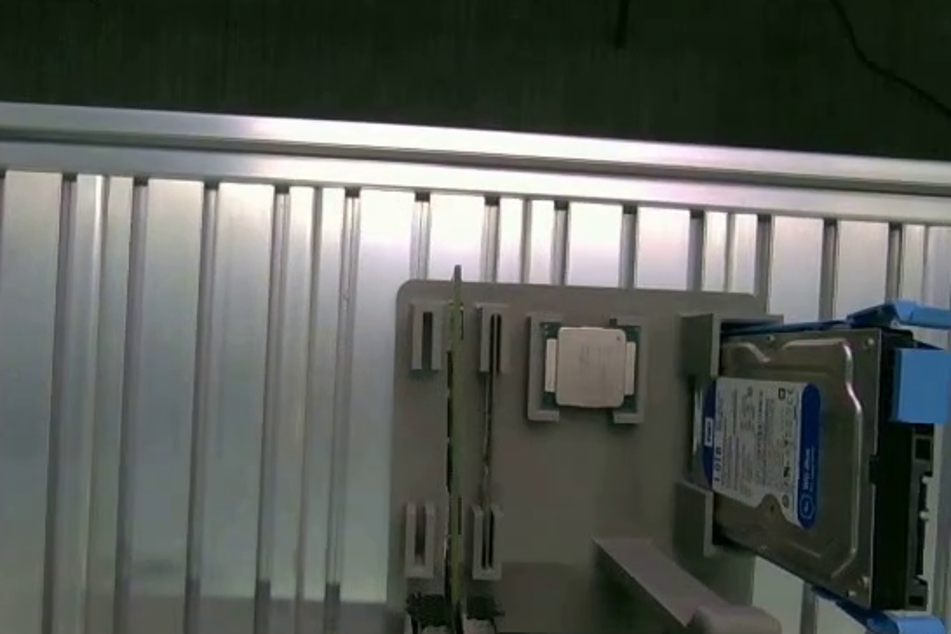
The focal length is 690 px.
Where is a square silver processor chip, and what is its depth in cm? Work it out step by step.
Location: (589, 352)
Edge pixels: (591, 328), (591, 406)
Apparent span = 406 - 328 = 78 px
Physical span ≈ 4.3 cm
Distance = focal length × physical span / apparent span = 690 × 4.3 / 78 = 38.0 cm
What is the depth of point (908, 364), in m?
0.236
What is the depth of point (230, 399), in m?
0.387
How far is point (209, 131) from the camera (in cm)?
38.4
